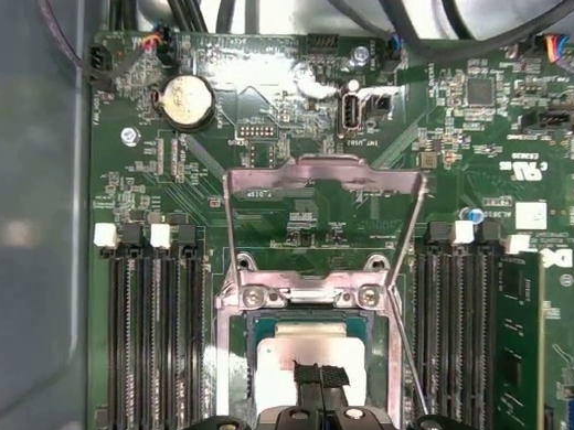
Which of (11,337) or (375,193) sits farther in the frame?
(375,193)

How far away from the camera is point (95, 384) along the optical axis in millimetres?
179

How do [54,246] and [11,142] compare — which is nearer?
[11,142]

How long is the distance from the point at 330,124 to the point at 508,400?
0.133 metres

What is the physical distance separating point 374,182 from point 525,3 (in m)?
0.116

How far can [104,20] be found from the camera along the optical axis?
0.193 meters

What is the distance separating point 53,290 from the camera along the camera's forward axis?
159 mm

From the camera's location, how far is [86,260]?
0.591 feet

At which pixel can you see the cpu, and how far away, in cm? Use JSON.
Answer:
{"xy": [294, 347], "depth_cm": 17.5}

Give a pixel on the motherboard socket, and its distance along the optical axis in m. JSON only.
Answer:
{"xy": [384, 333], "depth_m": 0.181}

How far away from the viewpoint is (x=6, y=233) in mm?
131

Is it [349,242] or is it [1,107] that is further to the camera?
[349,242]

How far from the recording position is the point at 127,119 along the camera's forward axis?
183 mm

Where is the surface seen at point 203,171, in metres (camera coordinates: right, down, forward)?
(-0.035, -0.018, 0.184)

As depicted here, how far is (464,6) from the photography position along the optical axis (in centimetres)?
20.2

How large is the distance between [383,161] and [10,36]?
0.457ft

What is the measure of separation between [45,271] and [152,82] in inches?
3.40

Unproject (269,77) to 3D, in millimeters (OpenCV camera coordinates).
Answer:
(-7, -58, 185)

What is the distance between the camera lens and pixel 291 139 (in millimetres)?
185
